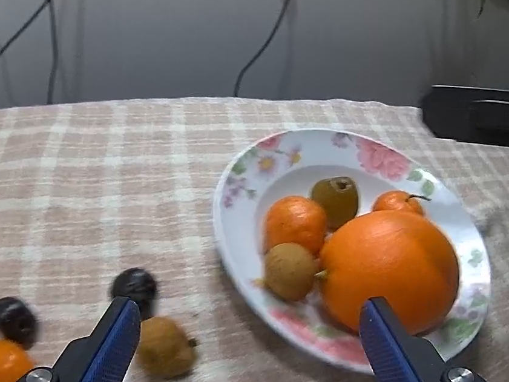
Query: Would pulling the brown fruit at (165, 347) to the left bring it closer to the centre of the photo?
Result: no
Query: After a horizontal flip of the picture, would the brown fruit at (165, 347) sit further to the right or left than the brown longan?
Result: right
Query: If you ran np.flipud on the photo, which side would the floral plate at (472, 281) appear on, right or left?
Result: right
